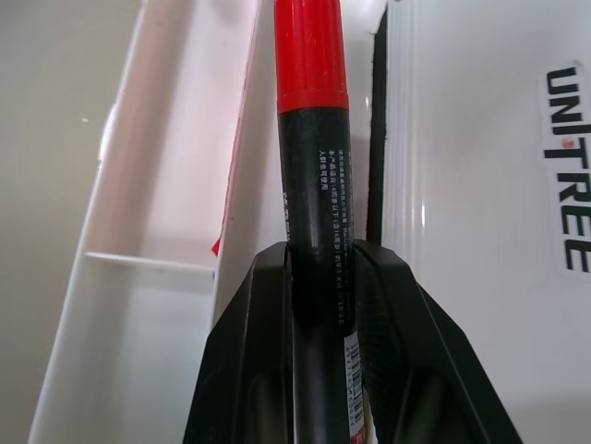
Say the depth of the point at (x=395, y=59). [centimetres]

Approximately 12.1 centimetres

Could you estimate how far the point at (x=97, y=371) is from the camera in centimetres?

Approximately 10.9 centimetres

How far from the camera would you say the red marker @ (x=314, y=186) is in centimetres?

Approximately 9.1 centimetres

